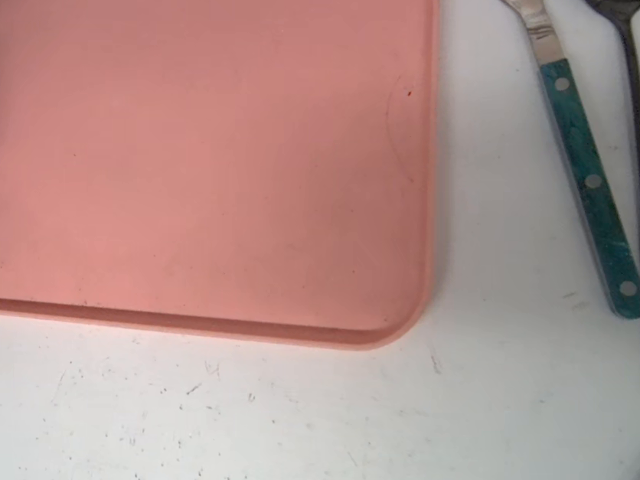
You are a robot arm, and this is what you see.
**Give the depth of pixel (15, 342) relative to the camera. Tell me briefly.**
Approximately 286 mm.

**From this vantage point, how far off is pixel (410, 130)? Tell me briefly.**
Roughly 293 mm.

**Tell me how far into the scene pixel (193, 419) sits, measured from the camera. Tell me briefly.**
I'd estimate 268 mm.

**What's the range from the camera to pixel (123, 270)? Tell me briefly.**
Estimated at 289 mm.

